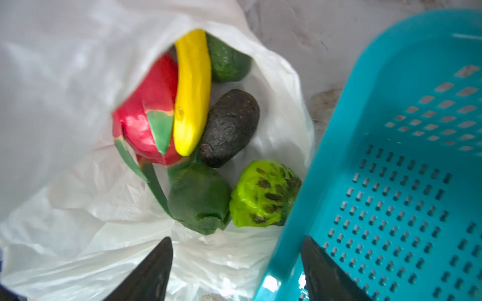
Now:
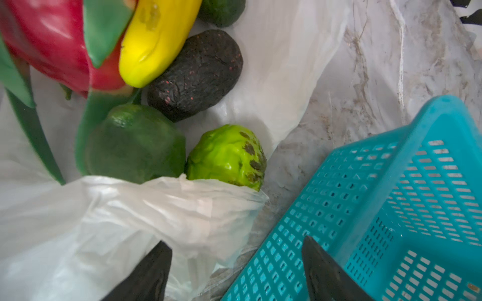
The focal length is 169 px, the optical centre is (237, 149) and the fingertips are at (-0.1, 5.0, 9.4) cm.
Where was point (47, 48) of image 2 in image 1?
[147, 153]
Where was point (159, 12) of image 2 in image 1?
[183, 111]
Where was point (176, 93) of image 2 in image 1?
[211, 149]
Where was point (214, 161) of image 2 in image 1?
[238, 198]
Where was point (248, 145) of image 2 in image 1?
[261, 180]
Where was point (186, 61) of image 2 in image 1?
[211, 125]
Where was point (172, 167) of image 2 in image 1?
[212, 205]
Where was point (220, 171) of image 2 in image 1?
[243, 205]
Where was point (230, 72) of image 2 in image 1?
[241, 120]
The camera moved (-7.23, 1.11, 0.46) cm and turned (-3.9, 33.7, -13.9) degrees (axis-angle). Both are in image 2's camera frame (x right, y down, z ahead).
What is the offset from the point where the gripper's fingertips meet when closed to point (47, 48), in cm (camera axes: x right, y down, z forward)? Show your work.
In image 1: (147, 153)
Lens distortion: small
Without the rotation = (147, 153) rotated by (3.9, -33.7, 13.9) degrees = (-72, 79)
Disparity in x = -72 - 47 = -119 px
Pixels from centre = -72 - 237 = -309 px
Depth = (focal length * move right - pixels from centre * move ahead) / disparity = (169 * (-7.23) - (-309) * 0.46) / (-119) = (-1221.87 - (-142.14)) / (-119) = -1079.73 / (-119) = 9.1 cm
Right of the camera: about -10.3 cm
Down from the camera: about -5.1 cm
Offset = (right, down, depth) - fingertips = (-10.3, -5.1, 9.1) - (-0.1, 5.0, 9.4) = (-10.2, -10.1, -0.3) cm
Between the fingers? no
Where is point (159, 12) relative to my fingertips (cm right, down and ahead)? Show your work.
In image 1: (183, 111)
Lens distortion: small
Without the rotation = (183, 111) rotated by (3.9, -33.7, 13.9) degrees = (45, 41)
Disparity in x = 45 - 159 = -114 px
Pixels from centre = 45 - 237 = -192 px
Depth = (focal length * move right - pixels from centre * move ahead) / disparity = (169 * (-7.23) - (-192) * 0.46) / (-114) = (-1221.87 - (-88.32)) / (-114) = -1133.55 / (-114) = 9.9 cm
Right of the camera: about -4.6 cm
Down from the camera: about -7.6 cm
Offset = (right, down, depth) - fingertips = (-4.6, -7.6, 9.9) - (-0.1, 5.0, 9.4) = (-4.5, -12.6, 0.5) cm
Between the fingers? no
